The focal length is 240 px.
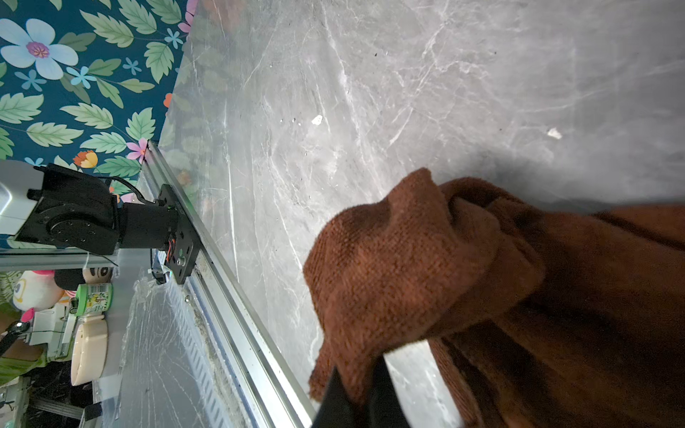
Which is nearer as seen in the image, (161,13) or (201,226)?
(201,226)

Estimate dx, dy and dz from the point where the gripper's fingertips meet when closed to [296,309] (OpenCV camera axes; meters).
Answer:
(-0.050, 0.032, 0.118)

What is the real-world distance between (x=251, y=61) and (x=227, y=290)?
0.278m

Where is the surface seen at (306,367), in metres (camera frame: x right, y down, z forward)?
(-0.037, 0.122, 0.198)

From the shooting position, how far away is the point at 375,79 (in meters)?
0.189

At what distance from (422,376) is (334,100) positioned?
20.5 centimetres

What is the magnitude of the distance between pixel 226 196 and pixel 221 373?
0.195 meters

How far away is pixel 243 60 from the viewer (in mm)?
338

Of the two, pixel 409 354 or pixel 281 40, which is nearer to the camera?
pixel 409 354

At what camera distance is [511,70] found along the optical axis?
0.132 m

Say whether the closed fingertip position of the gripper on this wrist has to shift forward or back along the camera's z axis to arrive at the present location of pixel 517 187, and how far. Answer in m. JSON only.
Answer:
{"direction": "forward", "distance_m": 0.029}

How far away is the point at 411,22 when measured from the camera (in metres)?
0.175

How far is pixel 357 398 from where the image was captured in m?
0.065

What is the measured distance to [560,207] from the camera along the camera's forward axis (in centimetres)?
11.3

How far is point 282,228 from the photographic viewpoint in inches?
9.36

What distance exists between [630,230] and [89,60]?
0.801 meters

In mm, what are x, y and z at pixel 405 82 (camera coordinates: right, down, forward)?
(38, -84, 172)

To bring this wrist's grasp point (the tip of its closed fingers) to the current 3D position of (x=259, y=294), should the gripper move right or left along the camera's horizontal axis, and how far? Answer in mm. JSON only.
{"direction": "left", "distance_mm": 97}

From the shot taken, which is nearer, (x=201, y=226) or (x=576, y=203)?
(x=576, y=203)

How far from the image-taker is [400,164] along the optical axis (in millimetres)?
167

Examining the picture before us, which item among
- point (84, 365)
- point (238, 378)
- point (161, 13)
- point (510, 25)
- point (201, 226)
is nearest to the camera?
point (510, 25)

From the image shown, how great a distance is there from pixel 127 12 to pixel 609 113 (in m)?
0.770

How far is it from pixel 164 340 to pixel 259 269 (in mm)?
271

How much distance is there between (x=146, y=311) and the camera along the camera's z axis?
446mm

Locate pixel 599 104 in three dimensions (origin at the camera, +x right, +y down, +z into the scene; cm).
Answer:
(11.3, -4.4, 10.9)

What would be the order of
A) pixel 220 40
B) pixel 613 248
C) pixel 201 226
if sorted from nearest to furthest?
pixel 613 248, pixel 201 226, pixel 220 40

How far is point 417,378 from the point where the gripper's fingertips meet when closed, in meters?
0.076
